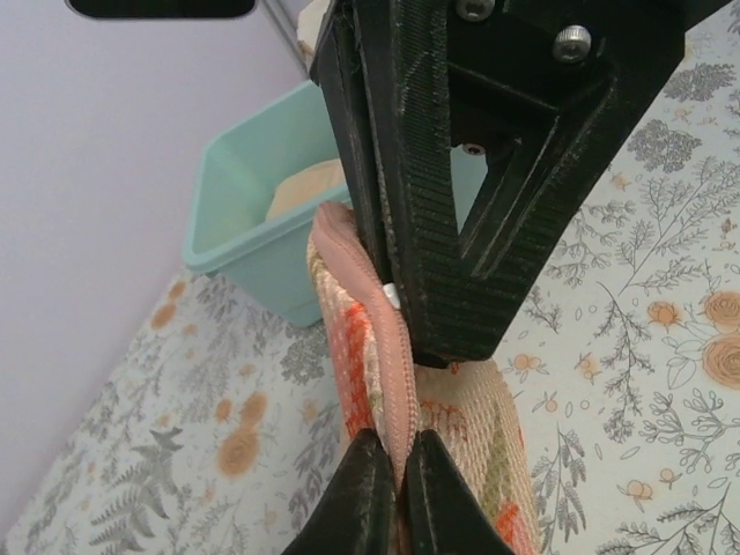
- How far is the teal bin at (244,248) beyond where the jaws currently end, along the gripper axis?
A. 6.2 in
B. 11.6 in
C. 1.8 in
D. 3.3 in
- B. 11.6 in
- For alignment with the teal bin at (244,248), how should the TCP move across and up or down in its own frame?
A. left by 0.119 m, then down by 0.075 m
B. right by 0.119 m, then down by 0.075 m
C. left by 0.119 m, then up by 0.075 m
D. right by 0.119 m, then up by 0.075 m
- A. left by 0.119 m, then down by 0.075 m
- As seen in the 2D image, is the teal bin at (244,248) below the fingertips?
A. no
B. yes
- A. no
